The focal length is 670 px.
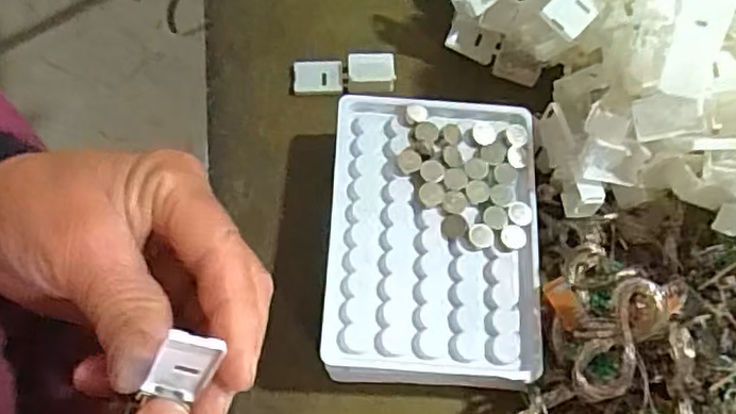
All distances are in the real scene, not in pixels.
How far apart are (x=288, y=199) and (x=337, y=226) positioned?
0.149ft

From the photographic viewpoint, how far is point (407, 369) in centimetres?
28.6

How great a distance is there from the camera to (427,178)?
31.2 cm

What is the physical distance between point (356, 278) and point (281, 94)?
0.127 metres

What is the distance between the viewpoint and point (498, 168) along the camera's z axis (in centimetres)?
31.6

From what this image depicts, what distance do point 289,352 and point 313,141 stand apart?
0.111 m

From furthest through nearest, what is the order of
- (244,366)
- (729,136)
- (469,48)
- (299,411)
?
1. (469,48)
2. (299,411)
3. (729,136)
4. (244,366)

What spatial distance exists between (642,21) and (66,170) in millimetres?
243

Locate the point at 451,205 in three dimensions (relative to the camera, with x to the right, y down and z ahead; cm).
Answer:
(3.8, -0.1, 30.9)

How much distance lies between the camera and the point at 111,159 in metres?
0.252

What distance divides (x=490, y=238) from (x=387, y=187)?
2.09 inches

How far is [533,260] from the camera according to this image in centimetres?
30.5

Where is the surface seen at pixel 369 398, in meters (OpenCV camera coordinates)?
(0.001, 0.090, 0.314)

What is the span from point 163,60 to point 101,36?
0.119m

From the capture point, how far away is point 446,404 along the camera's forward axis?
0.312 m

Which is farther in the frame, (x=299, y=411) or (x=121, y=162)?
(x=299, y=411)

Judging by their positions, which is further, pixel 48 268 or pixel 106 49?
pixel 106 49

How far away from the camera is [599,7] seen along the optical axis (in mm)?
299

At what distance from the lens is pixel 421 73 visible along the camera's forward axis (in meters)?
0.377

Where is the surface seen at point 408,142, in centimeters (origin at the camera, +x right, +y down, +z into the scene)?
(2.0, -3.1, 32.2)

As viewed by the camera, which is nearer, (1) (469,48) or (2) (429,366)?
(2) (429,366)

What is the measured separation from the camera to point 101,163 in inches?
9.85

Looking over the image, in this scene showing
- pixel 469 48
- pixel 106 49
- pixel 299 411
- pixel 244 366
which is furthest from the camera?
pixel 106 49
